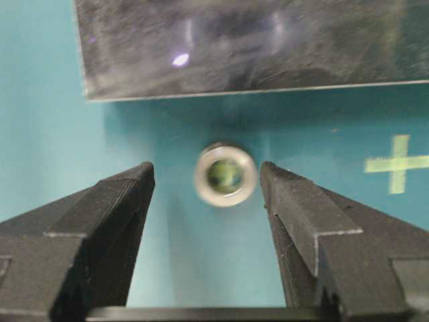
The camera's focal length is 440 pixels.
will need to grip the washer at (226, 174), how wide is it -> 25 mm
